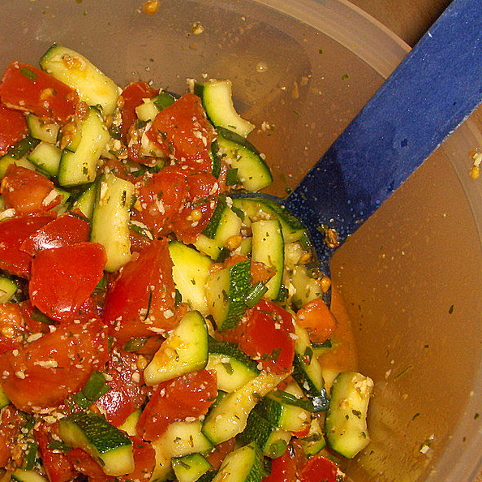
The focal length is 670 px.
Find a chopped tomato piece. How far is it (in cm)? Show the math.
Position in the image: (53, 365)
Opposite edges: (6, 393), (105, 333)
Size in pixels = sqrt((105 - 6)^2 + (393 - 333)^2) = 116 px
Actual size: about 3.8 cm
Depth = focal length * actual size / size in pixels = 670 * 3.8 / 116 = 21.9 cm
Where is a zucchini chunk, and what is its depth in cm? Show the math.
Position in the image: (113, 219)
Opposite edges: (111, 173), (114, 271)
Size in pixels = sqrt((114 - 111)^2 + (271 - 173)^2) = 98 px
Actual size: about 3.4 cm
Depth = focal length * actual size / size in pixels = 670 * 3.4 / 98 = 23.2 cm
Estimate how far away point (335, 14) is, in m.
0.252
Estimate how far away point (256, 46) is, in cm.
26.9
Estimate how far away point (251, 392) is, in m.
0.231
